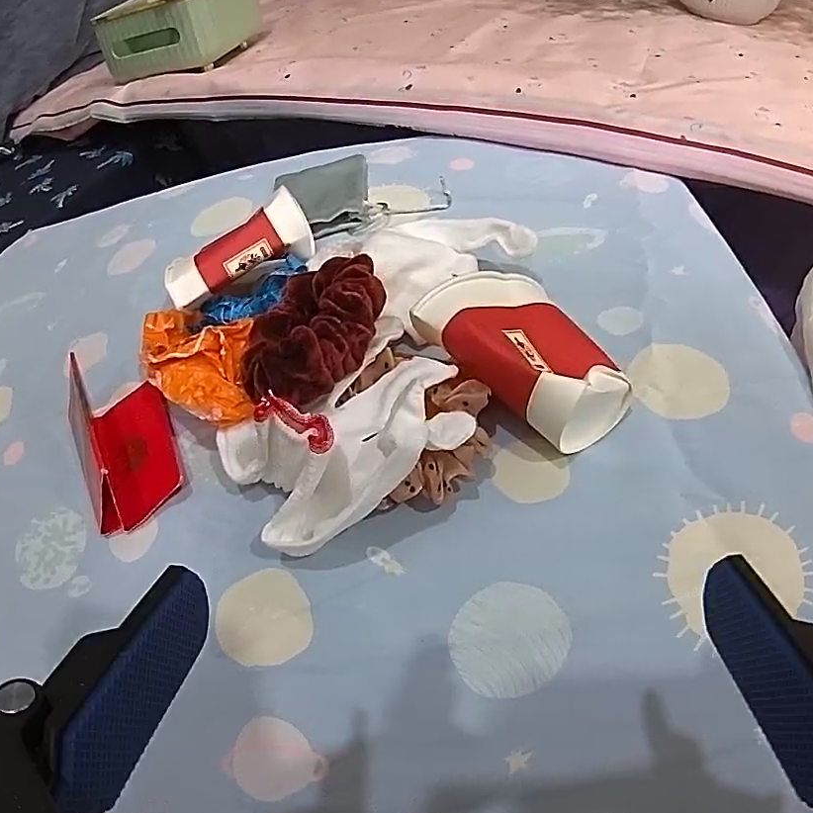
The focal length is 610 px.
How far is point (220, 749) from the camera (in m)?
0.195
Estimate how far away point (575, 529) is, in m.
0.246
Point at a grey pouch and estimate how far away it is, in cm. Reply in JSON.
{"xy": [330, 192], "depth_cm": 43.7}
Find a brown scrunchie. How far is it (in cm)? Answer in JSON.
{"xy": [309, 344], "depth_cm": 23.6}
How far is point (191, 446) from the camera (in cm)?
29.8
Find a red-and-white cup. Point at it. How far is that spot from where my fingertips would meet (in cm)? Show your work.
Where the fingertips would meet: pixel (450, 544), depth ≈ 13.1 cm
Red-and-white cup: pixel (496, 321), depth ≈ 27.2 cm
Forward = object depth - fingertip depth = 27.2 - 13.1 = 14.1 cm
Right of the fingertips ≈ 2.0 cm
Down from the fingertips ≈ -6.3 cm
Straight-line distance = √(forward² + right² + down²) = √(14.1² + 2.0² + (-6.3)²) = 15.6 cm
